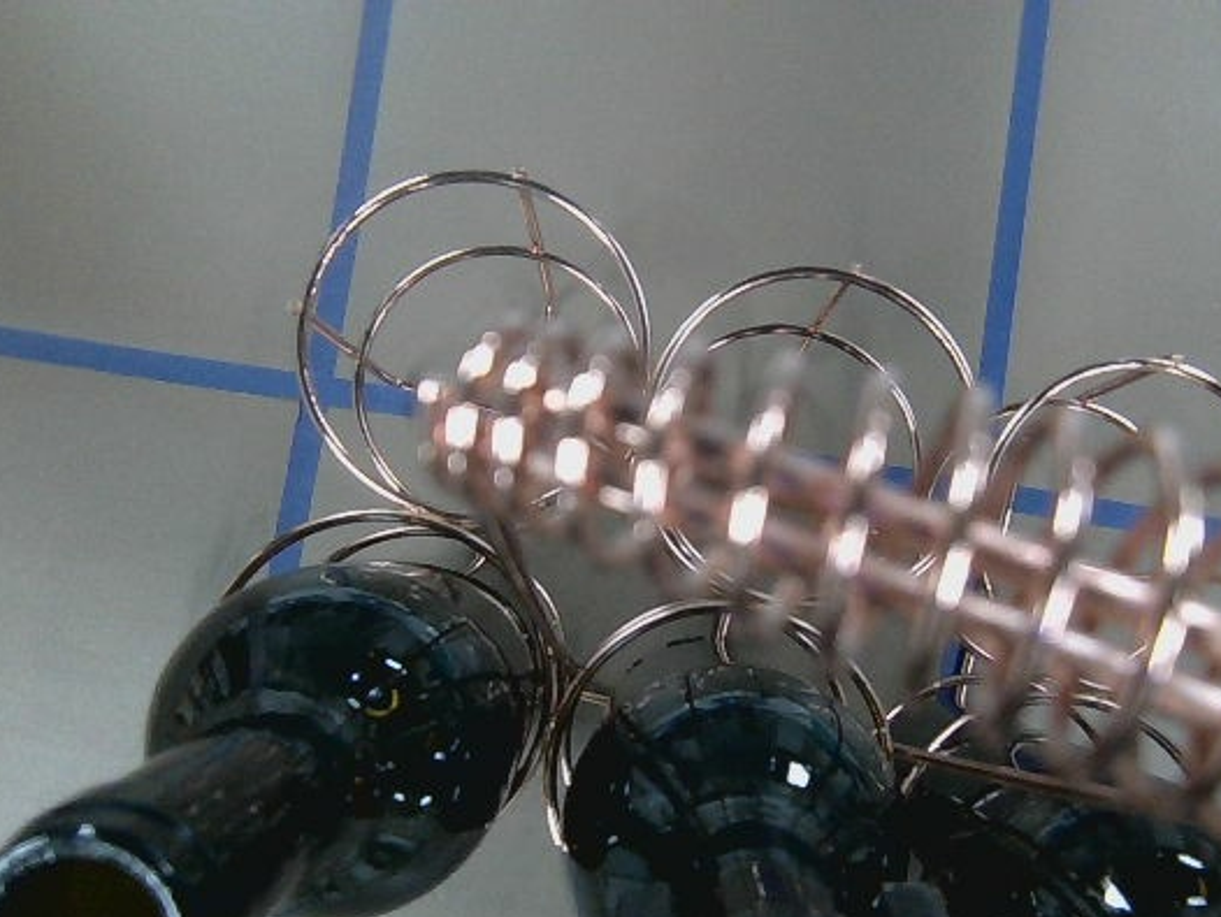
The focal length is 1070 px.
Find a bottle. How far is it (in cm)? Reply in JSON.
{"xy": [342, 713], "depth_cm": 18.6}
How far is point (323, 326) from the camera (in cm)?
36.8
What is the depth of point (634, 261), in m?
0.38
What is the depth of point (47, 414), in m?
0.37
